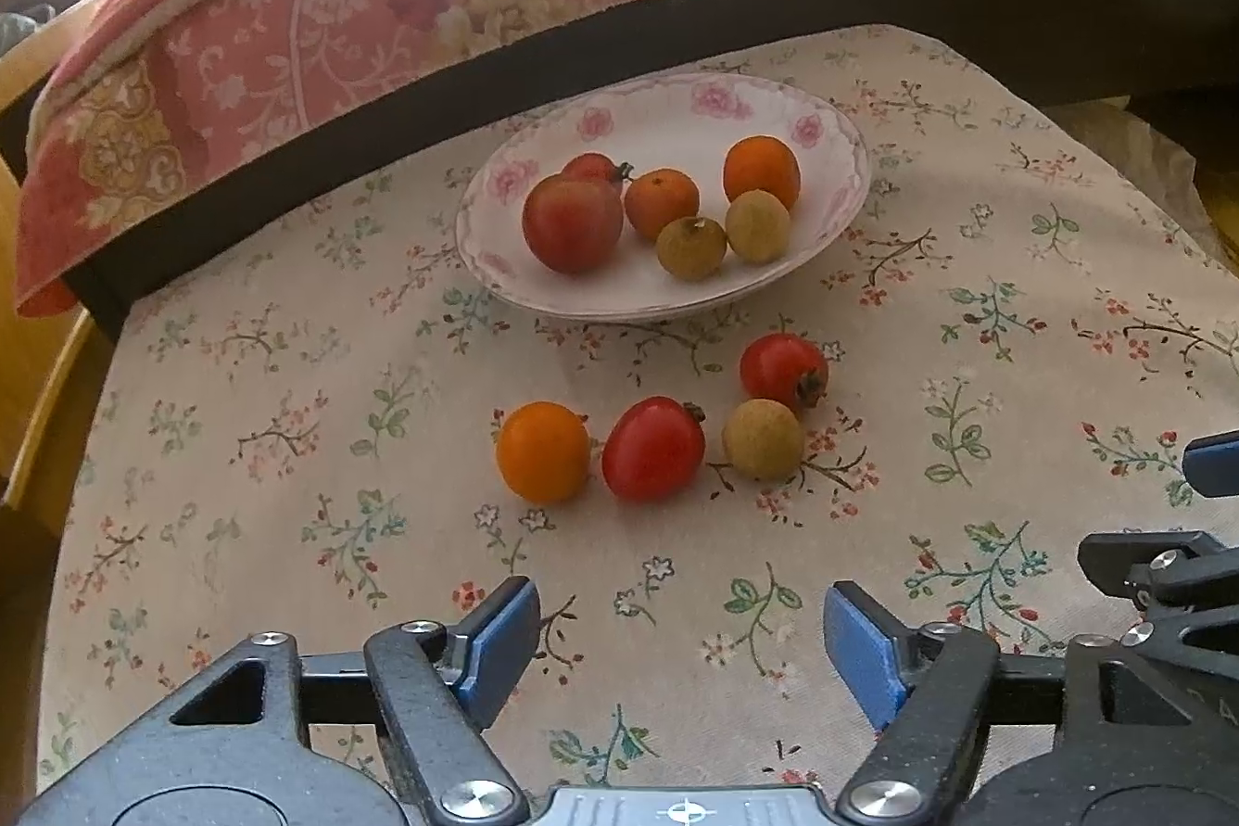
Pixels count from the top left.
Tell me how wide the orange fruit at column 540, row 441 is. In centimetres, please. Number only. 3.1
Give the depth of the red tomato at column 653, row 446 relative to the camera. In centimetres, please. Number only. 21.6
I'm wondering whether the small yellow fruit at column 762, row 433 is less wide than 4.1 cm. yes
Straight-line distance, the red tomato at column 653, row 446 to the orange fruit at column 540, row 441 in centimetres? Number only. 3.6
For my lab report, what is the width of the red tomato at column 653, row 446 in centimetres? Number only. 3.2
Estimate how far from the lens the small yellow fruit at column 762, row 433 is. In centimetres, please. Number only. 21.6
From the camera's point of view, which is nearer: the white floral plate or the orange fruit at column 540, row 441? orange fruit
